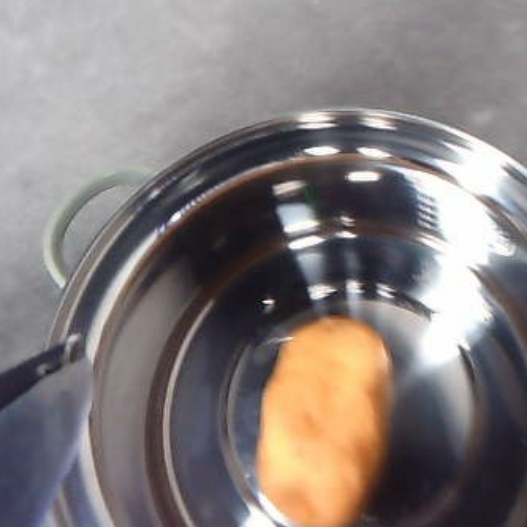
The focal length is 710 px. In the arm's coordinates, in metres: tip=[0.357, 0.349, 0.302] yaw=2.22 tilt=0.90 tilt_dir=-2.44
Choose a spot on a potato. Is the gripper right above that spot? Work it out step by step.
Potato: at (326, 420)
Where the gripper would land: (364, 509)
Gap right in the picture: about -0.016 m
Gap up in the picture: about 0.032 m
Picture right, in the arm's axes = (cos(yaw), sin(yaw)) = (cos(2.22), sin(2.22)) = (-0.605, 0.797)
Picture up, in the arm's axes = (-sin(yaw), cos(yaw)) = (-0.797, -0.605)
Move = gap right * picture right + gap up * picture up = -0.016 * (-0.605, 0.797) + 0.032 * (-0.797, -0.605) = (-0.016, -0.032) m
Target = tip + move = (0.357, 0.349) + (-0.016, -0.032) = (0.341, 0.317) m
Length of the move = sqrt((-0.016)^2 + (-0.032)^2) = 0.036 m
Lined up (within 0.02 m)? 0.036 >= 0.02, so no
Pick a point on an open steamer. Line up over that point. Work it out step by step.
Open steamer: at (458, 223)
Where the gripper would land: (364, 509)
Gap right in the picture: about 0.043 m
Gap up in the picture: about 0.120 m
Picture right, in the arm's axes = (cos(yaw), sin(yaw)) = (cos(2.22), sin(2.22)) = (-0.605, 0.797)
Picture up, in the arm's axes = (-sin(yaw), cos(yaw)) = (-0.797, -0.605)
Move = gap right * picture right + gap up * picture up = 0.043 * (-0.605, 0.797) + 0.120 * (-0.797, -0.605) = (-0.122, -0.038) m
Target = tip + move = (0.357, 0.349) + (-0.122, -0.038) = (0.235, 0.311) m
Length of the move = sqrt((-0.122)^2 + (-0.038)^2) = 0.128 m
Lined up before the move (within 0.02 m)? 0.128 >= 0.02, so no
